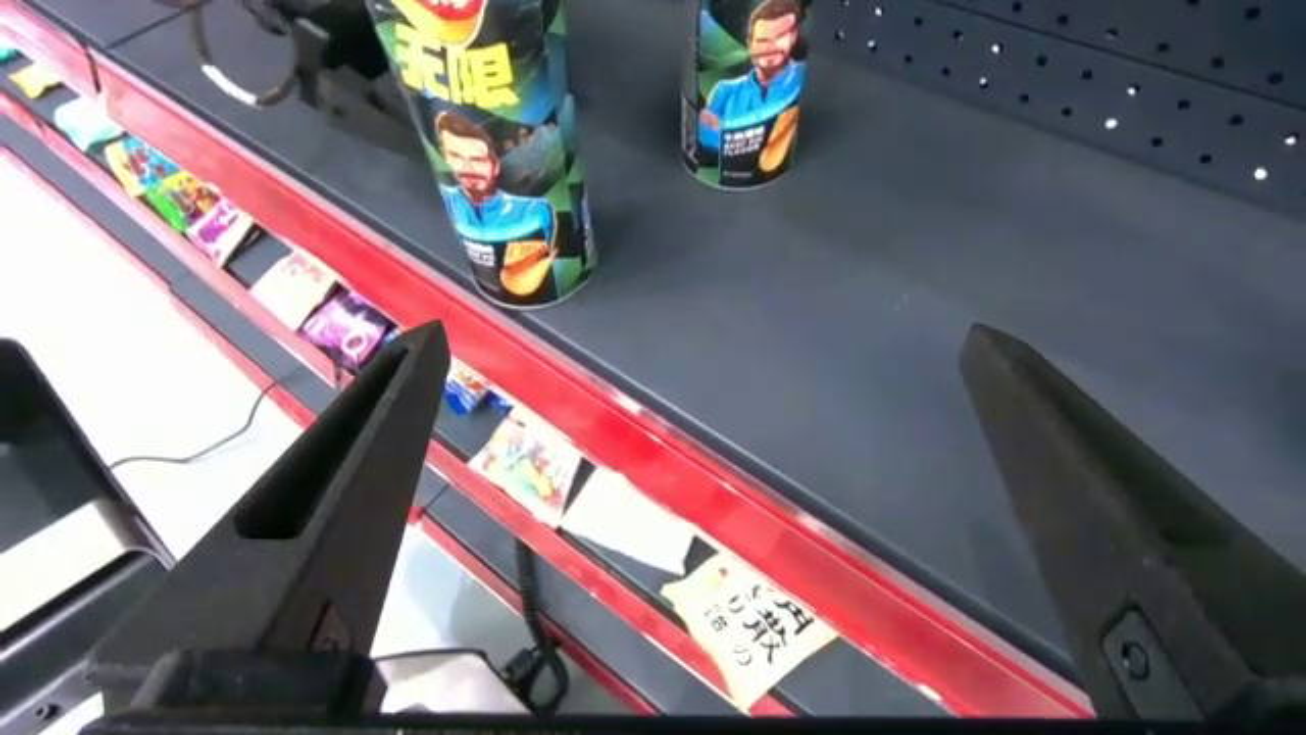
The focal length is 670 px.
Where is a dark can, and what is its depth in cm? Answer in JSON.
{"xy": [745, 70], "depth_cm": 31.2}
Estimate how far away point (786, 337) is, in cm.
30.3
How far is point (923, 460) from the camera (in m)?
0.26
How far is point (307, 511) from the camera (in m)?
0.08
